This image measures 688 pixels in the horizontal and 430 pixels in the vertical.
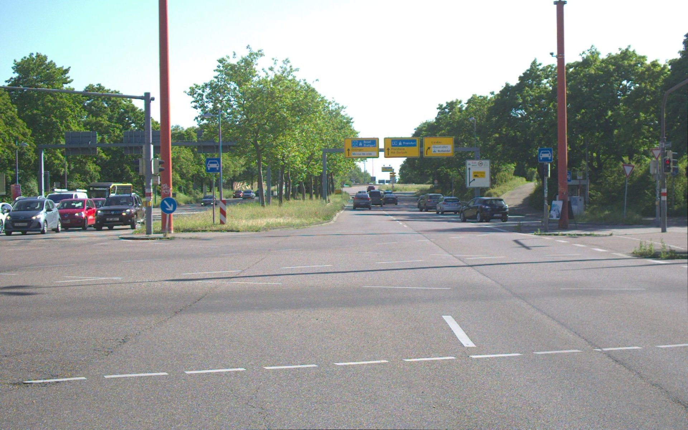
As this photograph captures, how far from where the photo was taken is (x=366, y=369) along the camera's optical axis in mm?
11100

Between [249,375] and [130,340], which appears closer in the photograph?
[249,375]

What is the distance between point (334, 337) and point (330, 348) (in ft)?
3.15

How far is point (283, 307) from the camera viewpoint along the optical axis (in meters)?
16.6

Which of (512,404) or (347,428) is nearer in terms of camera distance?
(347,428)

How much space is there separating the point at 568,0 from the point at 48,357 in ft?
151

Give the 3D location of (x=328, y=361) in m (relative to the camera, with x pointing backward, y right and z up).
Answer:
(-11.67, -0.12, -1.42)

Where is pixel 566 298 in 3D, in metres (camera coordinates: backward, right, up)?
(-18.33, 3.36, -1.30)

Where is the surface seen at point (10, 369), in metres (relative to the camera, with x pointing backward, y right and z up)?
(-11.08, -2.99, -1.42)

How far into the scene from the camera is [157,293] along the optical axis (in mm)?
18895

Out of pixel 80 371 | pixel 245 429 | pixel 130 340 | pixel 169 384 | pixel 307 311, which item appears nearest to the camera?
pixel 245 429

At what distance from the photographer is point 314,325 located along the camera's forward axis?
14.5m

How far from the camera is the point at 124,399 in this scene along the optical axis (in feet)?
30.8

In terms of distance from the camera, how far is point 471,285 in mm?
20601

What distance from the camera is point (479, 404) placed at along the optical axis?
9.22 metres

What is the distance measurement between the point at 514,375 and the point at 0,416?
14.5 ft

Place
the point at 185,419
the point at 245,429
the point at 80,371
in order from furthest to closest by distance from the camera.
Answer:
the point at 80,371
the point at 185,419
the point at 245,429

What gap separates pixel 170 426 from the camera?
27.3 ft

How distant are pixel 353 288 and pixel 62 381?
9.78 metres

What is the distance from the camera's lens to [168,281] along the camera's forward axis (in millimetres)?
21176

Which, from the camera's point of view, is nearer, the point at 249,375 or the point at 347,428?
the point at 347,428

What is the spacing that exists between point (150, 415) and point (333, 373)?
2514mm

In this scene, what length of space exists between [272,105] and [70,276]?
189 feet
